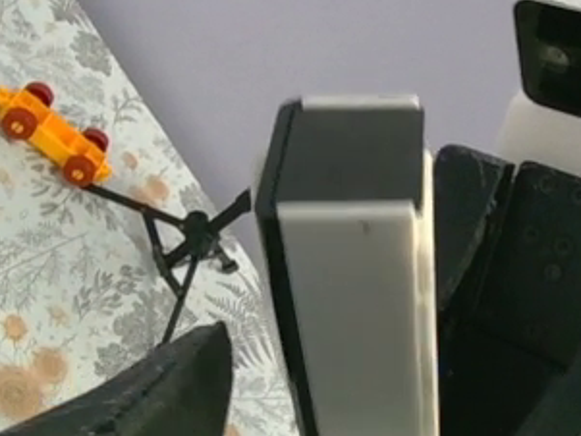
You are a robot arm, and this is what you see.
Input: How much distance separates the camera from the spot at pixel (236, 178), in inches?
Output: 38.5 inches
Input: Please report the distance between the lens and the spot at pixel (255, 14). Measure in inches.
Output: 36.6 inches
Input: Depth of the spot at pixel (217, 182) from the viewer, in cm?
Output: 98.8 centimeters
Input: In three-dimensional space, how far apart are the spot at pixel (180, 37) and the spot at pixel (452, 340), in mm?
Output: 792 millimeters
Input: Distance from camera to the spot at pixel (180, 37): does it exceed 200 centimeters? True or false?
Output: false
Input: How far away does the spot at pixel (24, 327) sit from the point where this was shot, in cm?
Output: 67.2 centimeters
